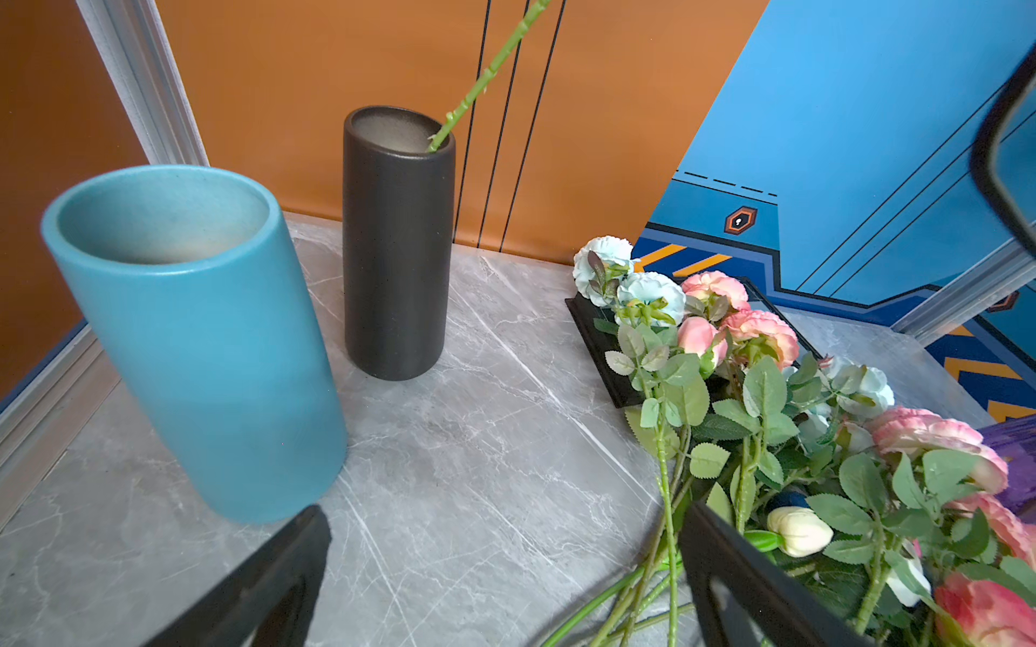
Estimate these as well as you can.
### To slide the teal cylinder vase @ <170, 246> away from the black vase @ <397, 180>, which way do I push it, right or left, from the camera's view?
Left.

### If this photo were rotated 180 degrees, which side of the black vase @ <397, 180> would the teal cylinder vase @ <170, 246> be on: left or right?
Right.

